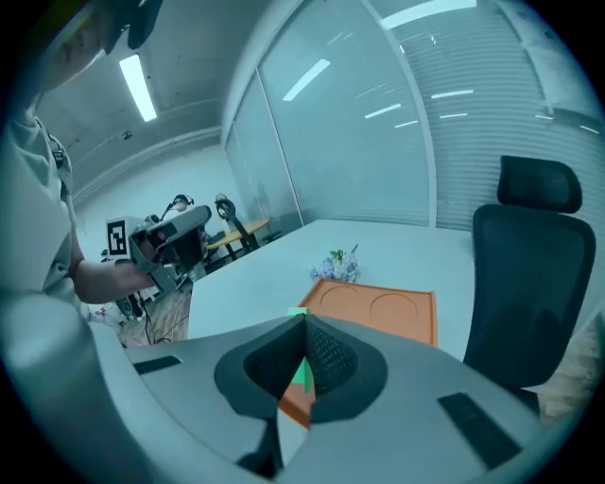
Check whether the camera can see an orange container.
Yes

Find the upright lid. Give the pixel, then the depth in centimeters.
Not in frame

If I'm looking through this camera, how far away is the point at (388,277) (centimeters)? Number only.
37.0

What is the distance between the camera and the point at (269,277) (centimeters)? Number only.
55.6

